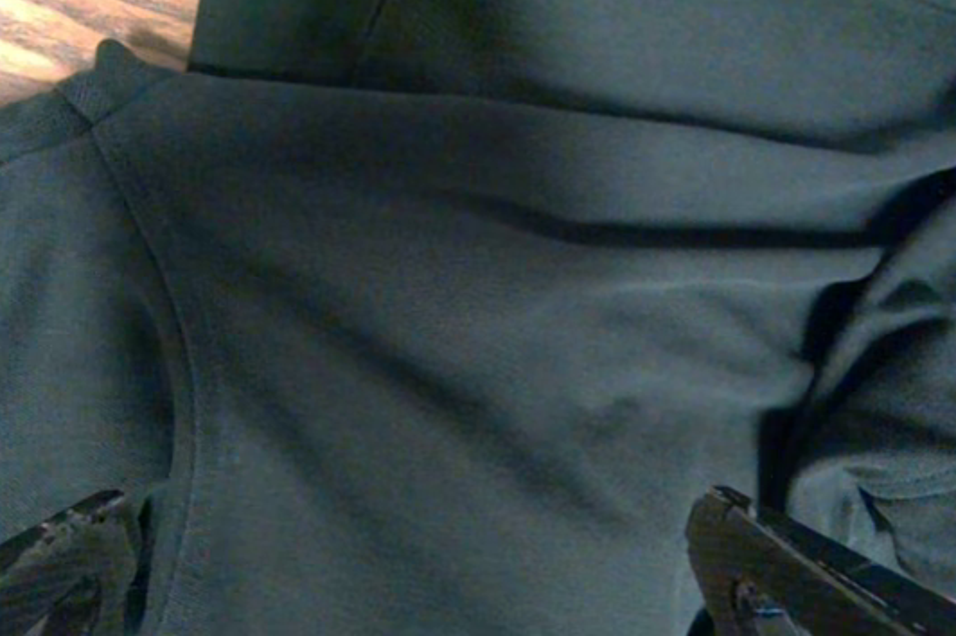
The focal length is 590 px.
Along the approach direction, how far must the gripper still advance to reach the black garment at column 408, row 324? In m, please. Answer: 0.101 meters in the pointing direction.
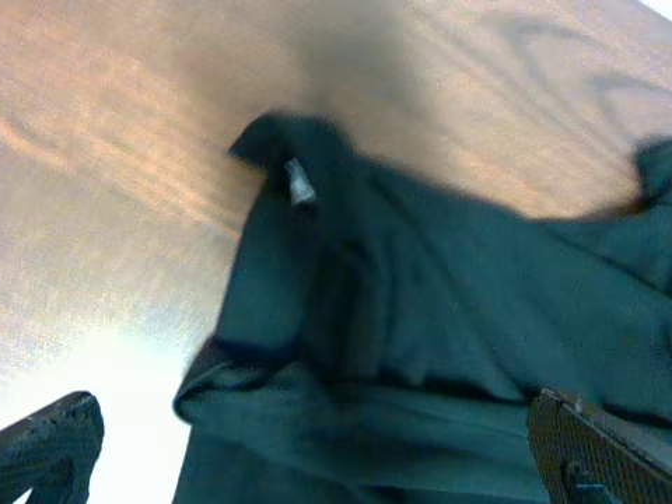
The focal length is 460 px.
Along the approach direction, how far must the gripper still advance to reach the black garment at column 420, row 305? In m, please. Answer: 0.186 meters in the pointing direction.
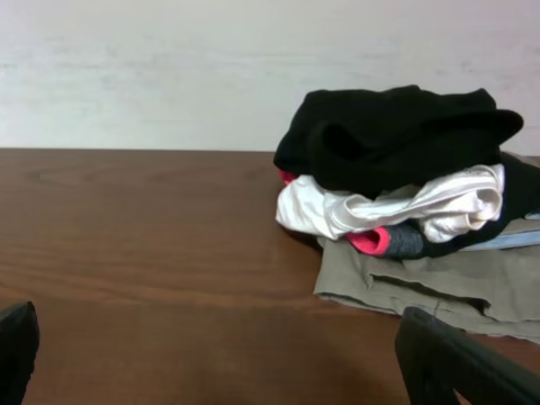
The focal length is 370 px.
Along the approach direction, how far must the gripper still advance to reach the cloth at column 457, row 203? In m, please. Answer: 0.191 meters in the pointing direction.
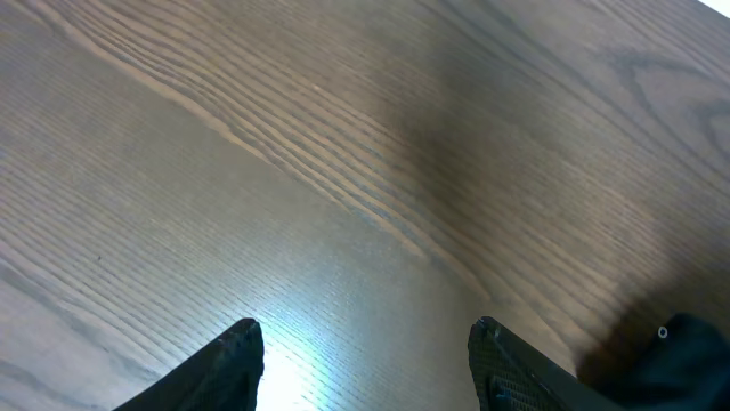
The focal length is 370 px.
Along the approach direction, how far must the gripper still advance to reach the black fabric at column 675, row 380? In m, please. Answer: 0.125 meters in the pointing direction.
